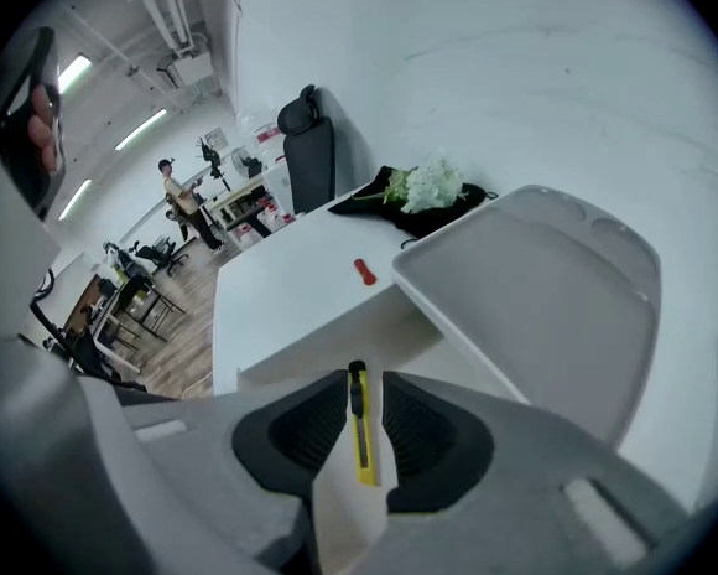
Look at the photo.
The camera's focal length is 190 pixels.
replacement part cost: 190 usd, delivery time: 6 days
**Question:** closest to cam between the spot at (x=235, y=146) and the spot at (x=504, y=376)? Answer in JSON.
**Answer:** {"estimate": "spot at (x=504, y=376)"}

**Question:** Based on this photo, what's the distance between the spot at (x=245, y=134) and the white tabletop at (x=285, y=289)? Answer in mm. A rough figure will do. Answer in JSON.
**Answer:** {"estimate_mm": 1563}

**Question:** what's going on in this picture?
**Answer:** a gripper is over a white surface with a yellow and black cutter between its jaws, near a grey tray, a small red object and some white flowers on black cloth, with a person standing in the room behind.

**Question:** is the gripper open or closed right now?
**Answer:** partly open

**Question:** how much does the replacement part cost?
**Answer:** the replacement part costs 190 usd.

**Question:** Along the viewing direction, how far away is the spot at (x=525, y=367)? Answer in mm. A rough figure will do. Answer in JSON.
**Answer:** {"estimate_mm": 75}

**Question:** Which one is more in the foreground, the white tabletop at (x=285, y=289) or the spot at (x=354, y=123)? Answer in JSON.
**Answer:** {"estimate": "white tabletop at (x=285, y=289)"}

